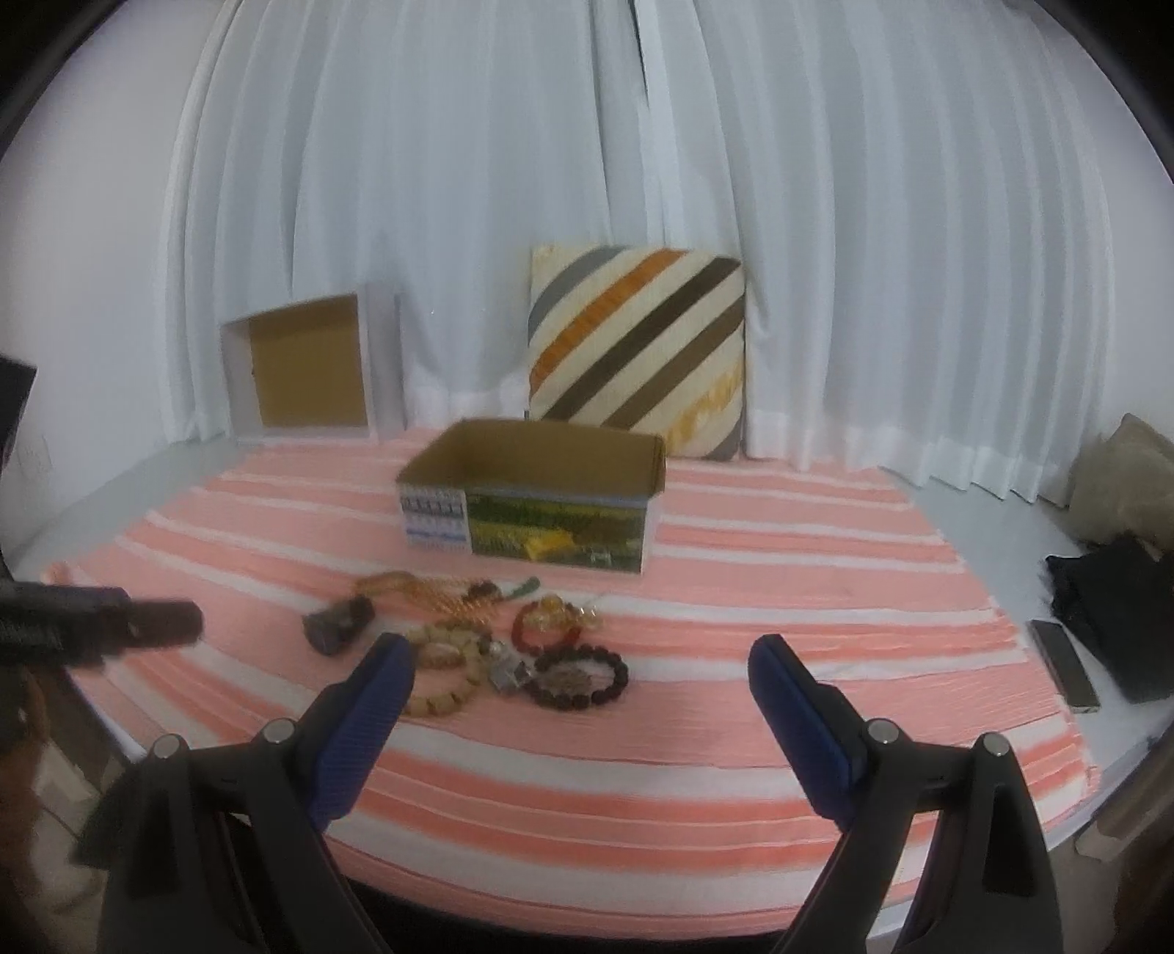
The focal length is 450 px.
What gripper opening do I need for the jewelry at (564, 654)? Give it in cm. Approximately 7.4 cm
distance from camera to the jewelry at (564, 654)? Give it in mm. Approximately 354 mm
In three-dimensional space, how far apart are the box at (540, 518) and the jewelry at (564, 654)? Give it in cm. Approximately 14.6 cm
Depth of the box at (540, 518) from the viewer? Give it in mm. Approximately 448 mm
